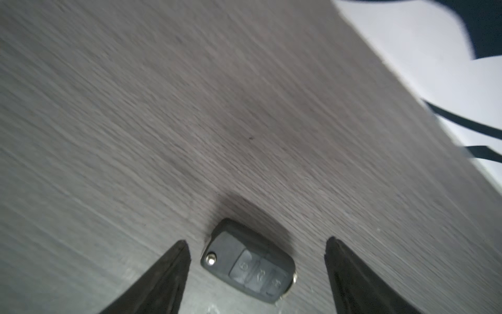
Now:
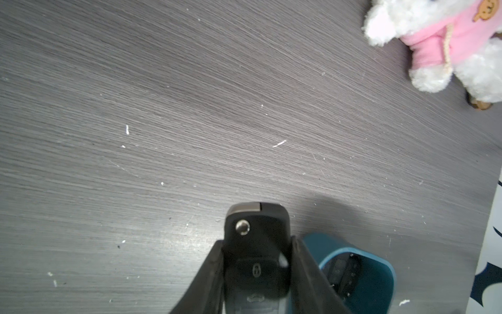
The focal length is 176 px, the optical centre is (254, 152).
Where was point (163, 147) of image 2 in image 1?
out of view
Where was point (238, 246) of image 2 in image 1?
moved
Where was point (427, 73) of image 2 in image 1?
out of view
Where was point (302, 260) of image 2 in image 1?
on the gripper
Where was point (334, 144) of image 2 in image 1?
out of view
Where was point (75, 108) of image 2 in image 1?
out of view
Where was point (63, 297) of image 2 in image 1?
out of view
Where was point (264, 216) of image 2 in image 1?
moved
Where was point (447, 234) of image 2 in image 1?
out of view
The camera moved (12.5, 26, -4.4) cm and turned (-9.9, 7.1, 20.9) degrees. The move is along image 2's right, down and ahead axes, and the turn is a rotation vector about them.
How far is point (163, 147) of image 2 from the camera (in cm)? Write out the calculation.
In image 1: out of view, so can't triangulate
Depth by eye ≈ 20.6 cm
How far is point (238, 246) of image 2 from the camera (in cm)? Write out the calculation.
In image 1: it moved, so can't triangulate
Depth by eye ≈ 7.6 cm
